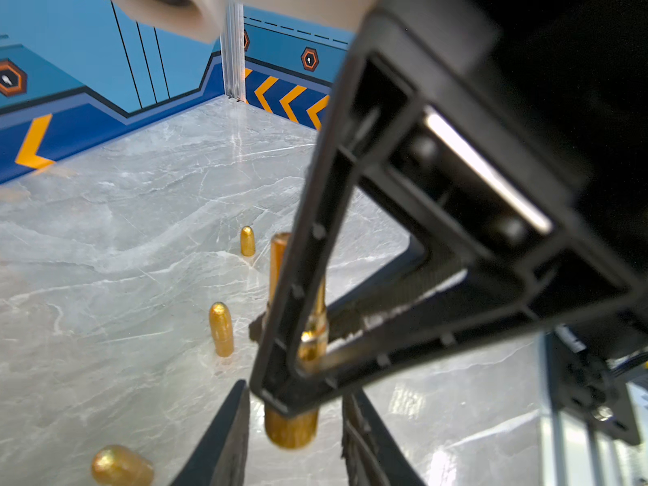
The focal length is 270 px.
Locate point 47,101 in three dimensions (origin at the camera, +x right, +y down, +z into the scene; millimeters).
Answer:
(-444, -212, 392)

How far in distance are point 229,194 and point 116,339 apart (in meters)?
0.241

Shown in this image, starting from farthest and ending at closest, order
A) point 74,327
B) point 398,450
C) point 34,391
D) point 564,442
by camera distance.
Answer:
point 564,442, point 74,327, point 34,391, point 398,450

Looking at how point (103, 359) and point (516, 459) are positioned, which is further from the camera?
point (516, 459)

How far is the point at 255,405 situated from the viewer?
0.243 metres

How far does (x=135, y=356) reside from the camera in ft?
0.809

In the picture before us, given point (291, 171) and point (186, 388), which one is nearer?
point (186, 388)

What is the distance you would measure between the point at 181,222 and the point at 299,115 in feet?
1.491

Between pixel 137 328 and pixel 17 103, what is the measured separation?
1.302ft

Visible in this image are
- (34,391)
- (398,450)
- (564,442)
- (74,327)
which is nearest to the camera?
(398,450)

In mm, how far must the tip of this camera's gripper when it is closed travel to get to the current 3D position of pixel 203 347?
210

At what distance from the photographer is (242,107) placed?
2.084 ft

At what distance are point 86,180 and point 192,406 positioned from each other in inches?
14.75

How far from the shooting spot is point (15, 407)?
204mm

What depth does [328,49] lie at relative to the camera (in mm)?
584

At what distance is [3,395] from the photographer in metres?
0.207

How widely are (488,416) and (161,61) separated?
2.481 ft

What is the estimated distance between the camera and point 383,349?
0.230 ft

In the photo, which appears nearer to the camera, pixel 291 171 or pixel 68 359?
pixel 68 359

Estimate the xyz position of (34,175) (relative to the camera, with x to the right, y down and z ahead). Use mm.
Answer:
(-451, -99, 379)

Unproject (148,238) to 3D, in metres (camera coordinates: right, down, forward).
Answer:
(-0.232, -0.005, 0.338)

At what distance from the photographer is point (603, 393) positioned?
30.7cm

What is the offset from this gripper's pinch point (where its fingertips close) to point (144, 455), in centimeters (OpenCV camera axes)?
(-13.2, 10.8, 10.9)

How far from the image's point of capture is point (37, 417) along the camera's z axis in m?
0.203

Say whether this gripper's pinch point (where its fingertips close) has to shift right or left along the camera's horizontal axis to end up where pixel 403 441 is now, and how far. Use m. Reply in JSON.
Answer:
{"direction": "right", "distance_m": 0.077}

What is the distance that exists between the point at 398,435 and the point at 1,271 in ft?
1.472

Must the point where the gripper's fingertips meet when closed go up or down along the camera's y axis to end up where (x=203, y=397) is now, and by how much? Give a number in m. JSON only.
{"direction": "down", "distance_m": 0.081}
